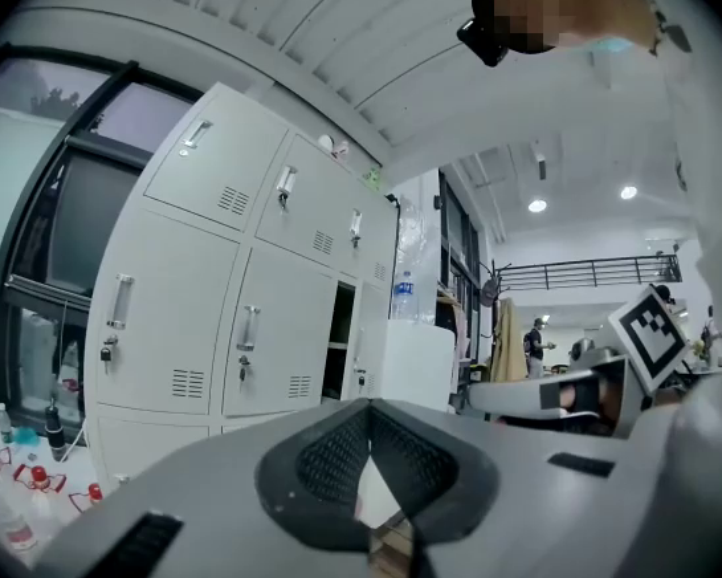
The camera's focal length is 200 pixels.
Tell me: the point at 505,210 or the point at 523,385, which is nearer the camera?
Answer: The point at 523,385.
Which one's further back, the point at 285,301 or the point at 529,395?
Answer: The point at 285,301.
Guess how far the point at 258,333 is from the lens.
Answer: 460mm.
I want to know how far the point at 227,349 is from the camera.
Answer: 402mm.
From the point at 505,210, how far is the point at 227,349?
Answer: 6723mm.
